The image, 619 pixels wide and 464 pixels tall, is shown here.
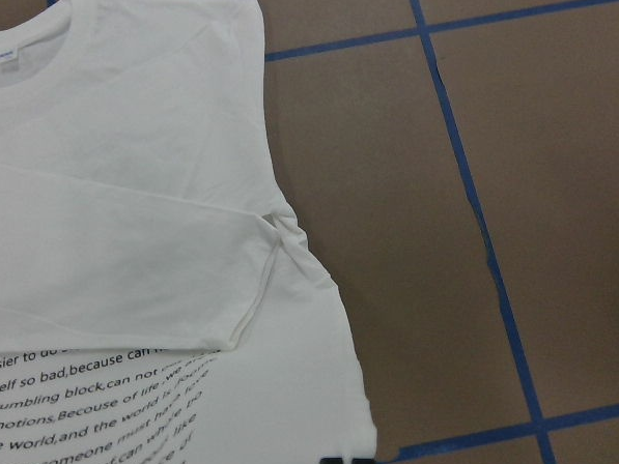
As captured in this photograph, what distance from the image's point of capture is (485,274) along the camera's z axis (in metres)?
0.44

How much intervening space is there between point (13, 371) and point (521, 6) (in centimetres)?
61.9

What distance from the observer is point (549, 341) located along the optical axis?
0.42 metres

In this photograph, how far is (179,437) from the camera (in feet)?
1.20

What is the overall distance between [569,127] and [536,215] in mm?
103

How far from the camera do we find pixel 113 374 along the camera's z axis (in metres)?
0.41

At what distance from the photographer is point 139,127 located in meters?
0.48

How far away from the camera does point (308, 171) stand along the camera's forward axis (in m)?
0.47

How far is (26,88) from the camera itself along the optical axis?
0.50m

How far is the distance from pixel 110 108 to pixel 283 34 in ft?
0.65

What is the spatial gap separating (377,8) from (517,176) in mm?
236

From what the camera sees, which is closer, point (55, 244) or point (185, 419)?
point (185, 419)

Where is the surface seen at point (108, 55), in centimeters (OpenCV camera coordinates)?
(-21.5, -18.9, 50.9)

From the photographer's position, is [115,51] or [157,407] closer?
[157,407]

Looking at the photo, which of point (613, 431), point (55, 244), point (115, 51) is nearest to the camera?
point (613, 431)

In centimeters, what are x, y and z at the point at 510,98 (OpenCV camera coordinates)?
(20.4, -13.5, 48.7)

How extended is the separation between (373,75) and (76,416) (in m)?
0.42

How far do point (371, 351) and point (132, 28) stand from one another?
0.42 metres

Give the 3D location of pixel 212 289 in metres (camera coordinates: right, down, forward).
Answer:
(-0.089, 0.052, 0.436)

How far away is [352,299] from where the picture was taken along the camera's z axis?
0.43m

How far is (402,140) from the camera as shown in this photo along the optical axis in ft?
1.56

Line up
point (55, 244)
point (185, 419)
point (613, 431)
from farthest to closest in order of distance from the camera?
point (55, 244), point (613, 431), point (185, 419)

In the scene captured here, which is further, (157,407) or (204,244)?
(204,244)
